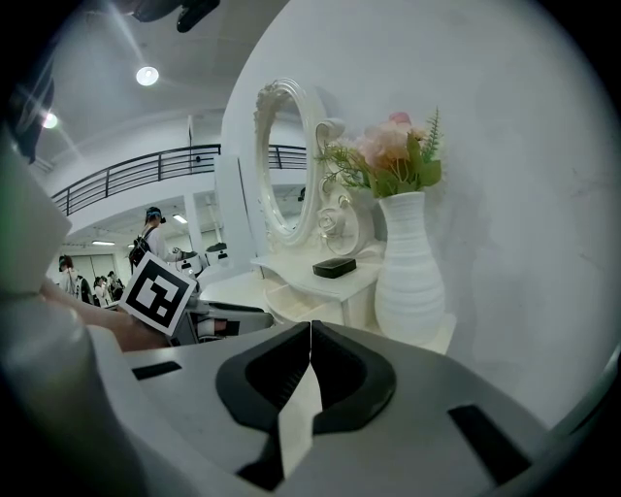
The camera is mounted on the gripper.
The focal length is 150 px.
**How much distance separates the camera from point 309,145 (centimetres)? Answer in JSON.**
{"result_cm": 32.2}

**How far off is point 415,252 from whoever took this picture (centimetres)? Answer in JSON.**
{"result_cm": 15.3}

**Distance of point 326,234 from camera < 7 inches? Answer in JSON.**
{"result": false}

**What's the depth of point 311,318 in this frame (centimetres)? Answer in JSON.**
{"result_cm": 19.4}

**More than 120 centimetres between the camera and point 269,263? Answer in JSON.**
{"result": false}

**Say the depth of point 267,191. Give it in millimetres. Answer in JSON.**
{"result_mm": 728}

